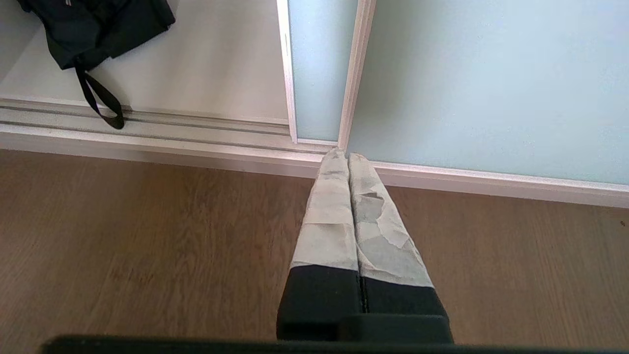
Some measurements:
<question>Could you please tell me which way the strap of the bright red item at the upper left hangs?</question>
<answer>That item is black, not red; its strap hangs downward.</answer>
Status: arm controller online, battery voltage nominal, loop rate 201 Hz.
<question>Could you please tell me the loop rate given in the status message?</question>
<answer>201 Hz</answer>
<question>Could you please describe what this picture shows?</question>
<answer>A gripper with tape-wrapped fingertips points toward pale sliding panels above a brown wood-grain floor, with a black strapped item lying in the open compartment at the upper left.</answer>
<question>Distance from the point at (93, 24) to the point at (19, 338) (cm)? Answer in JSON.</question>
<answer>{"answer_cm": 68}</answer>
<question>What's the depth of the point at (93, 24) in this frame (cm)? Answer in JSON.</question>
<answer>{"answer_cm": 73}</answer>
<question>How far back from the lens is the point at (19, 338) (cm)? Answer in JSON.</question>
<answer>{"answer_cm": 62}</answer>
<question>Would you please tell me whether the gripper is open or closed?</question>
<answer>The gripper is closed.</answer>
